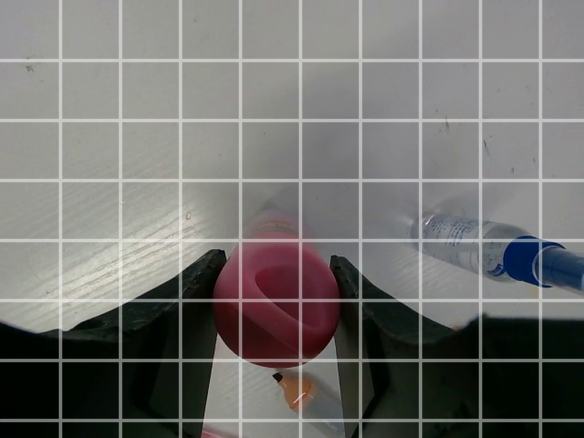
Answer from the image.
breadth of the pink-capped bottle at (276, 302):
4.3 cm.
